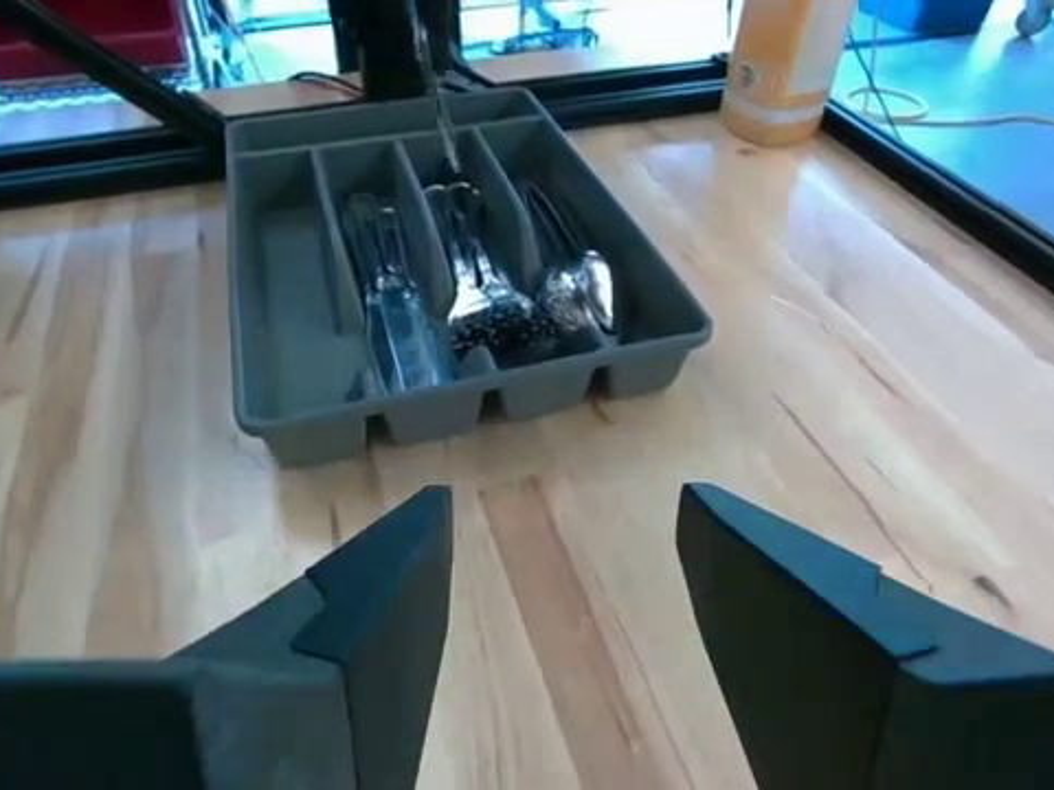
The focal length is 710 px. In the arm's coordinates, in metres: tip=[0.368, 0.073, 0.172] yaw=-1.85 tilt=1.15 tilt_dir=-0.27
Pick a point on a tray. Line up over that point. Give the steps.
Tray: pixel (651, 350)
Where the gripper would land: below the image
Gap right in the image ≈ 0.057 m
Gap up in the image ≈ 0.208 m
Image right, in the arm's axes = (cos(yaw), sin(yaw)) = (cos(-1.85), sin(-1.85)) = (-0.276, -0.961)
Image up, in the arm's axes = (-sin(yaw), cos(yaw)) = (0.961, -0.276)
Move = gap right × image right + gap up × image up = 0.057 × (-0.276, -0.961) + 0.208 × (0.961, -0.276) = (0.184, -0.112) m
Target = tip + move = (0.368, 0.073) + (0.184, -0.112) = (0.552, -0.039) m
Distance to move = √(0.184² + (-0.112)²) = 0.215 m
Lined up before moving (within 0.02 m)? 0.215 ≥ 0.02, so no
